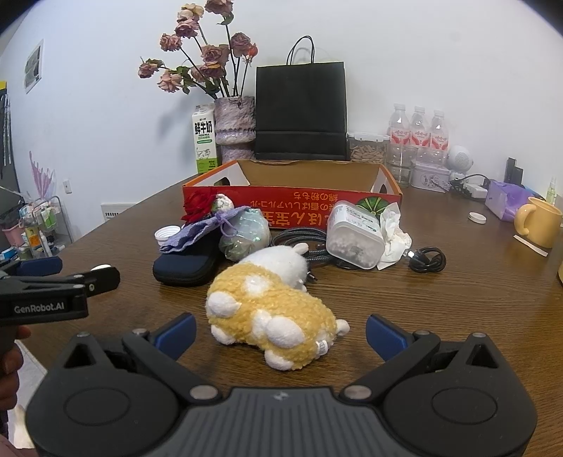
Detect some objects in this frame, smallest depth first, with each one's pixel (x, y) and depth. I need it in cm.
- yellow white plush toy: [262, 300]; 18.1 cm
- clear plastic container: [354, 237]; 27.4 cm
- crumpled white tissue: [397, 242]; 30.2 cm
- red fabric rose: [198, 205]; 33.0 cm
- red cardboard box: [289, 194]; 35.0 cm
- clear plastic water bottle: [400, 156]; 60.8 cm
- clear plastic container: [400, 161]; 60.9 cm
- clear plastic water bottle: [420, 135]; 61.4 cm
- clear plastic water bottle: [436, 154]; 61.7 cm
- black paper bag: [301, 109]; 62.8 cm
- clear plastic container: [363, 147]; 63.0 cm
- flower vase: [235, 117]; 67.5 cm
- milk carton: [203, 121]; 72.8 cm

